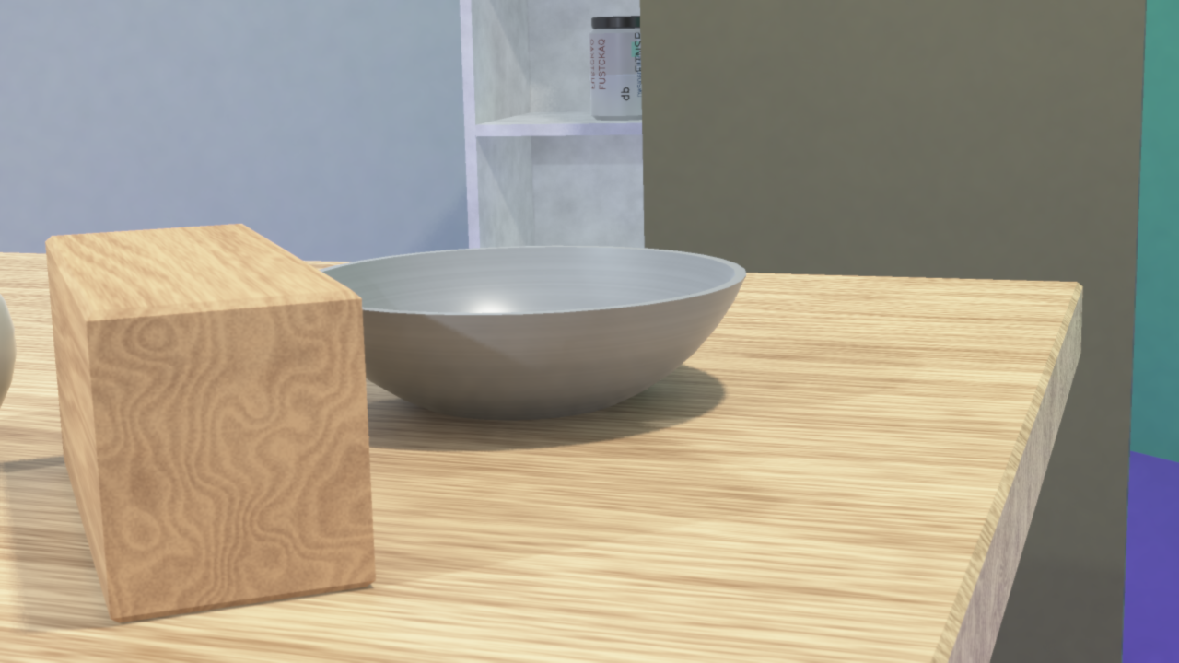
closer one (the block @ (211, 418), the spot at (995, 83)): The block @ (211, 418).
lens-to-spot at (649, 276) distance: 48.9 centimeters.
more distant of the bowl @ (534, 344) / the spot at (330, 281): The bowl @ (534, 344).
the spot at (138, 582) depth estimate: 28.4 centimeters.
